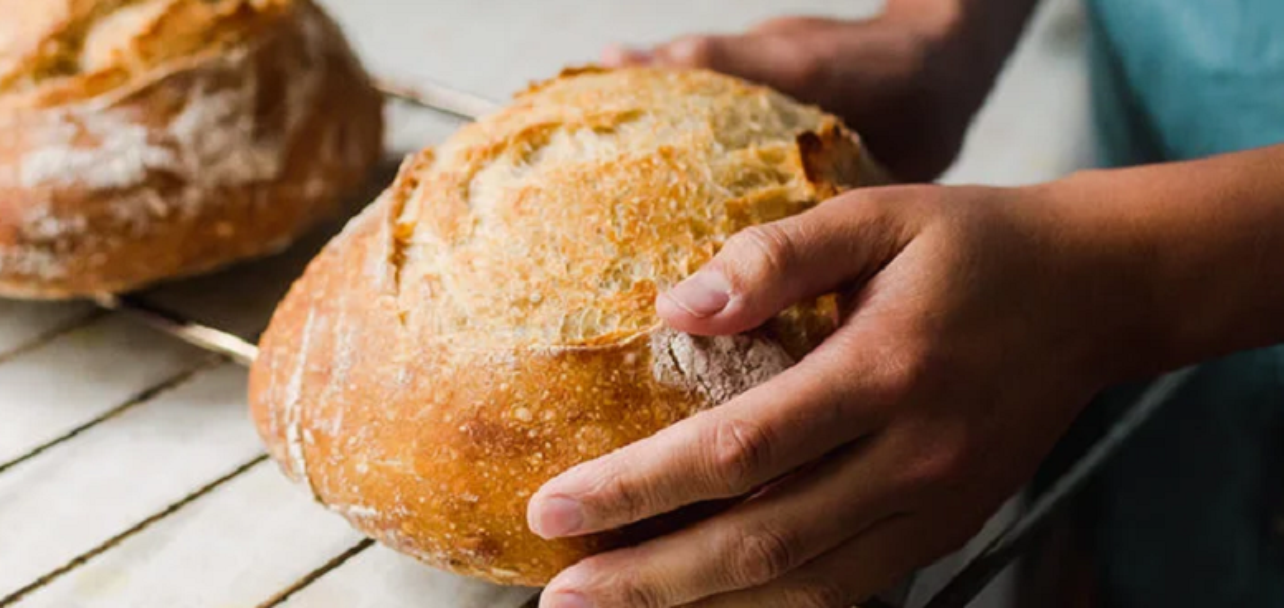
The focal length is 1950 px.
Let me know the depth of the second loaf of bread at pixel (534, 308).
0.476 m, roughly.

